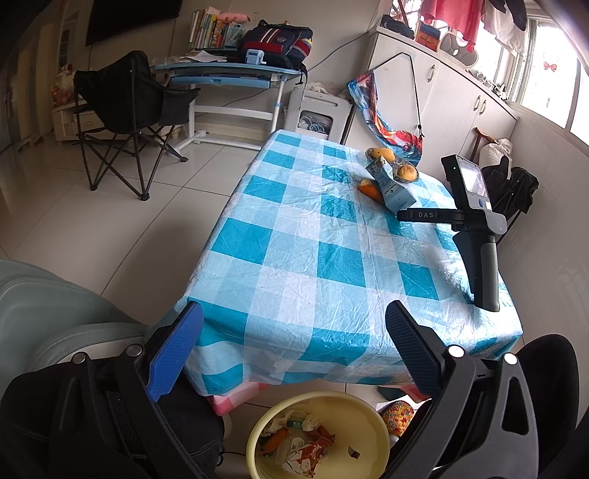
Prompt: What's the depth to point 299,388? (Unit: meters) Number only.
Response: 0.49

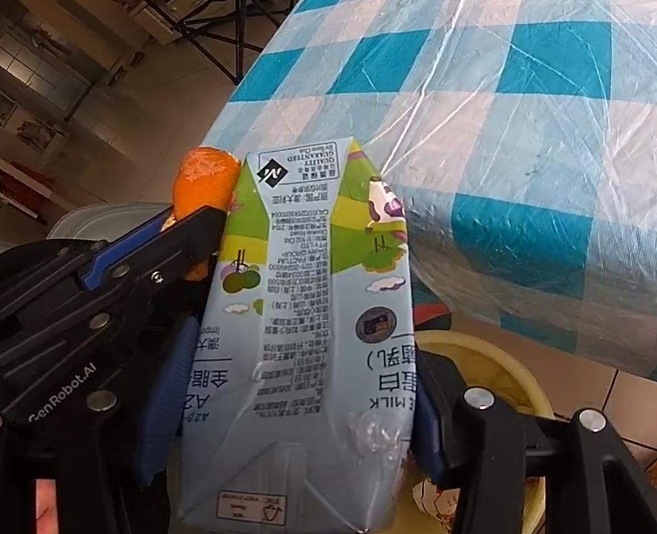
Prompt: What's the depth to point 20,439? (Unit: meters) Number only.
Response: 0.06

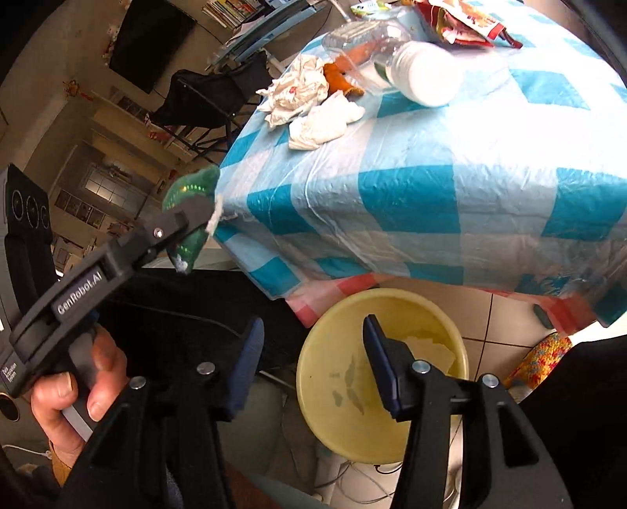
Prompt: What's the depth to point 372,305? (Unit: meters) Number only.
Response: 0.32

